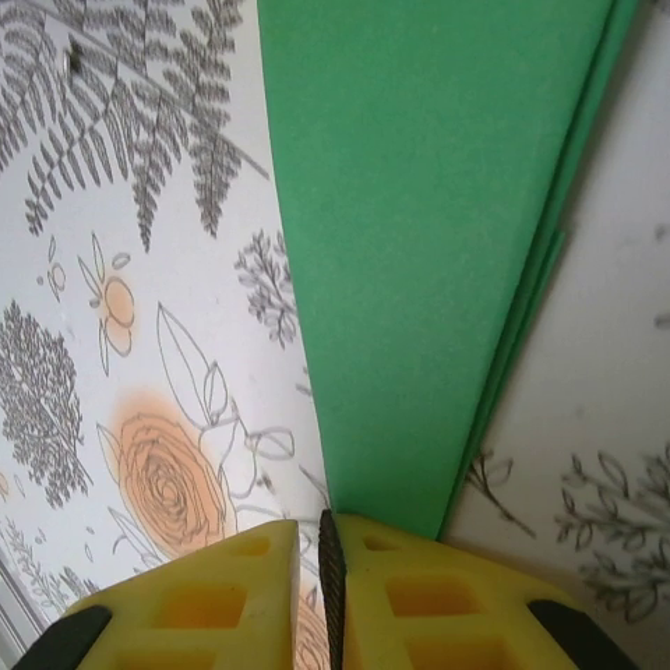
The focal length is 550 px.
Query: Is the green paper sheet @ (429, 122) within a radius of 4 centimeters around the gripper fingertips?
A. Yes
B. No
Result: B
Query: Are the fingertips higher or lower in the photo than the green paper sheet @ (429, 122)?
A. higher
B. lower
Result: B
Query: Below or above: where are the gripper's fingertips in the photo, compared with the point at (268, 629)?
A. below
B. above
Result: B
